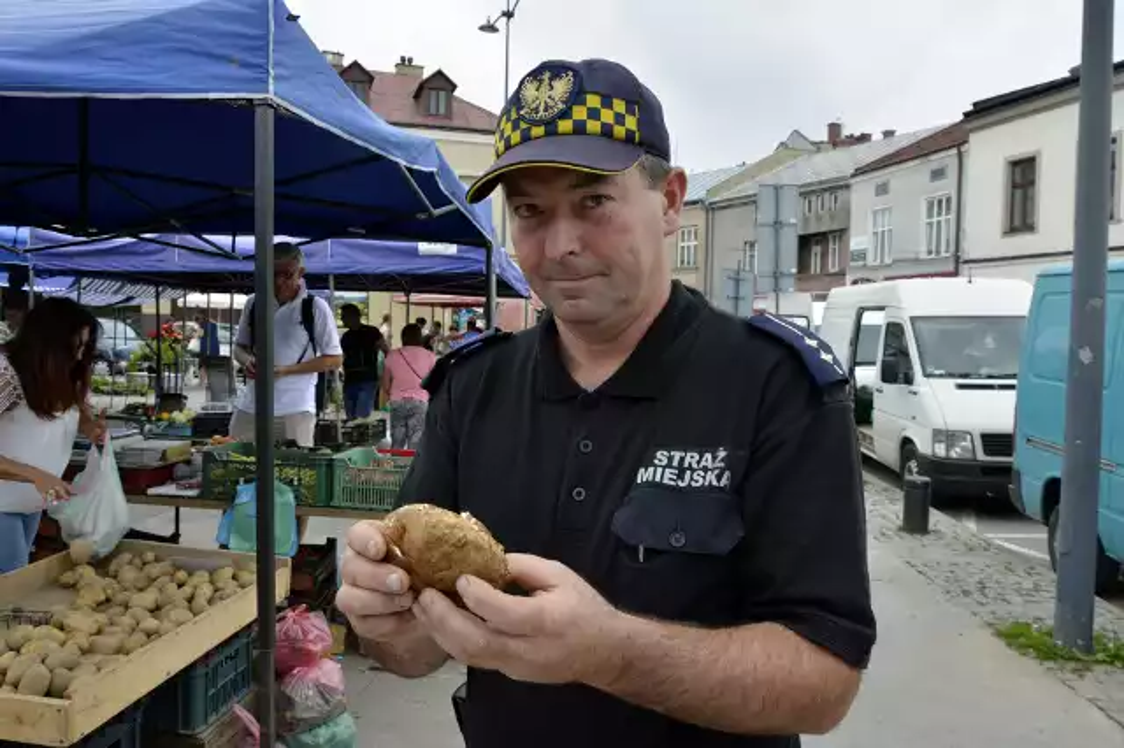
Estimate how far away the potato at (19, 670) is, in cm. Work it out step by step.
Edges: (34, 653), (5, 685)
Actual size ≈ 14.2 cm
Size in pixels = √((34 − 5)² + (685 − 653)²) = 43 px
Focal length ≈ 910 px
Distance = focal length × actual size ÷ size in pixels = 910 × 14.2 ÷ 43 = 300.5 cm
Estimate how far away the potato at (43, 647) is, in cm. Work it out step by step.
Edges: (20, 650), (61, 647)
Actual size ≈ 14.7 cm
Size in pixels = √((61 − 20)² + (650 − 647)²) = 41 px
Distance = focal length × actual size ÷ size in pixels = 910 × 14.7 ÷ 41 = 326.3 cm
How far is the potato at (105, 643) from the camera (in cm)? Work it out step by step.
Edges: (90, 644), (123, 644)
Actual size ≈ 12.1 cm
Size in pixels = 123 − 90 = 33 px
Distance = focal length × actual size ÷ size in pixels = 910 × 12.1 ÷ 33 = 333.7 cm
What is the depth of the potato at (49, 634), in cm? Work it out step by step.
Edges: (31, 632), (67, 638)
Actual size ≈ 13.5 cm
Size in pixels = √((67 − 31)² + (638 − 632)²) = 36 px
Distance = focal length × actual size ÷ size in pixels = 910 × 13.5 ÷ 36 = 341.2 cm
